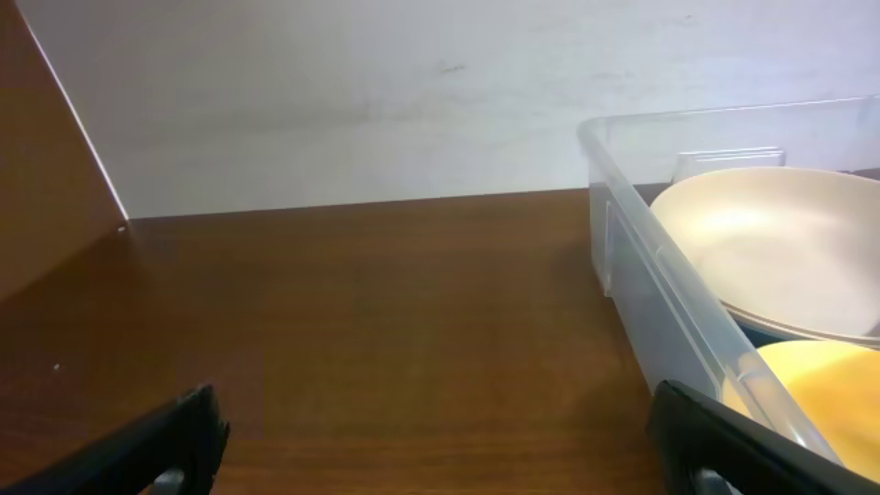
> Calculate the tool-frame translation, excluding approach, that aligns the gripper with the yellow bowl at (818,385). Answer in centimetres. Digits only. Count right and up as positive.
20, -9
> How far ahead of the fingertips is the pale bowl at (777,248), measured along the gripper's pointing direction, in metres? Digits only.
0.27
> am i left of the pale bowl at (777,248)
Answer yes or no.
Yes.
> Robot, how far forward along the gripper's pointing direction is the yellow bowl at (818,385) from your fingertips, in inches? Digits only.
4
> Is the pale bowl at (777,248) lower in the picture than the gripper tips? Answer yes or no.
No.
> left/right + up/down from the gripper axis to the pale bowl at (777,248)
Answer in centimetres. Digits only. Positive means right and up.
29, -9
